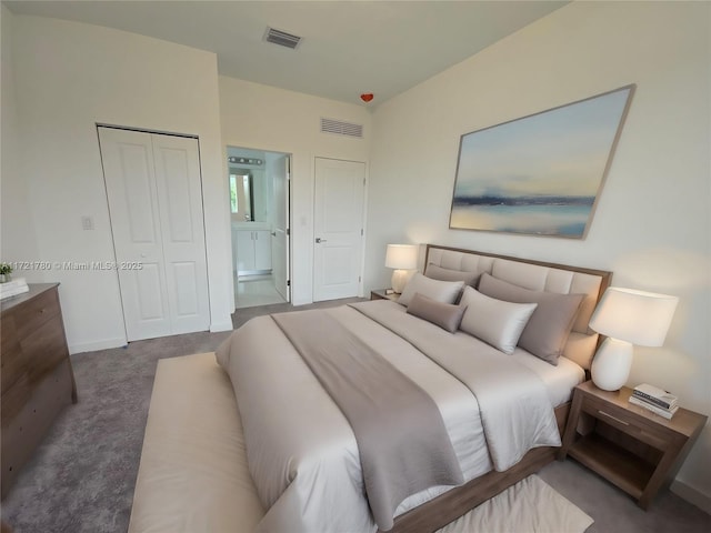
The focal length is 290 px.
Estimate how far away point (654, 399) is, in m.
1.424
